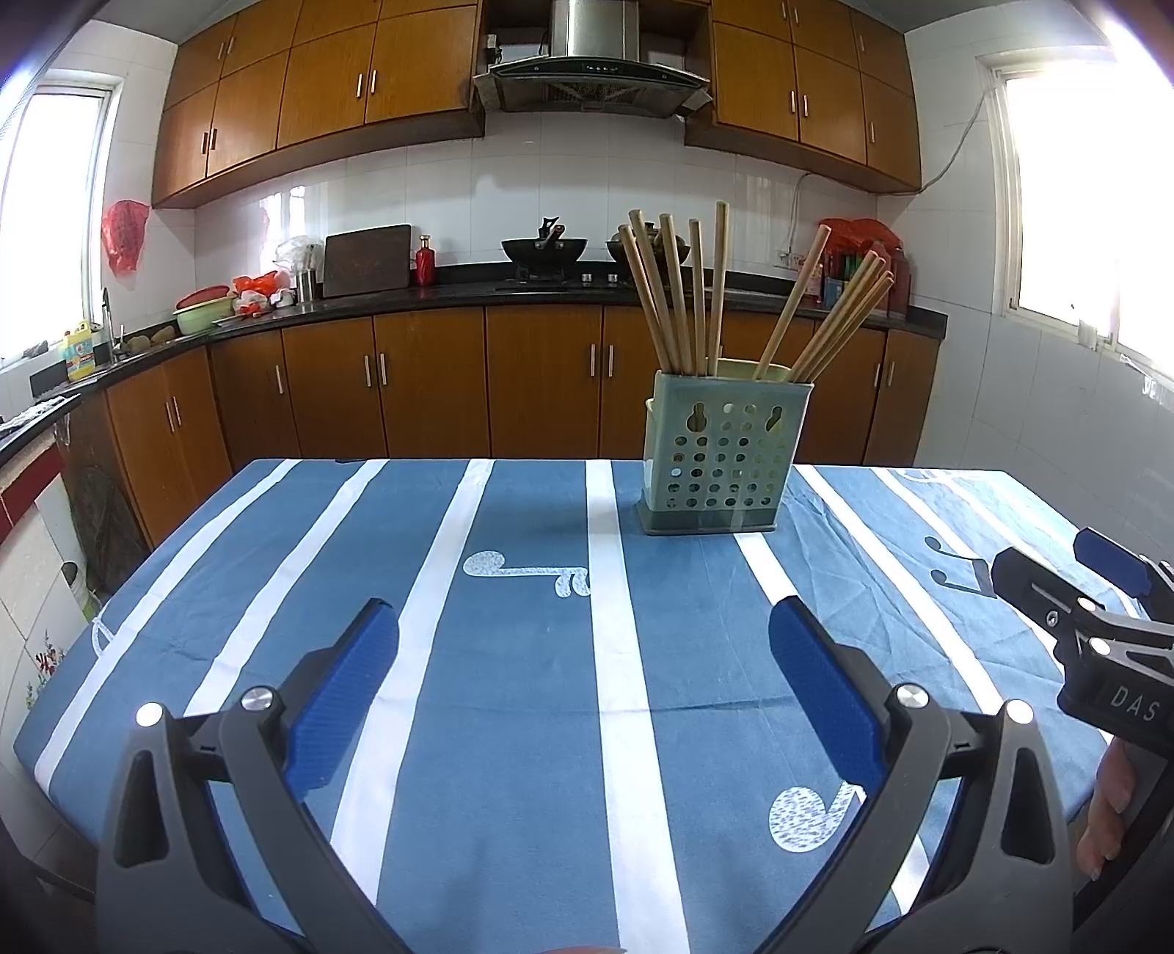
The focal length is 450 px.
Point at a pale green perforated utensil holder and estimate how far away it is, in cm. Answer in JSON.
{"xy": [719, 439], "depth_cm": 35.7}
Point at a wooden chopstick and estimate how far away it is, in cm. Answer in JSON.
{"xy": [633, 266], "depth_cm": 26.4}
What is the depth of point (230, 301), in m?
1.510
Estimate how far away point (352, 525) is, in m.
0.389
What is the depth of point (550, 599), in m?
0.318
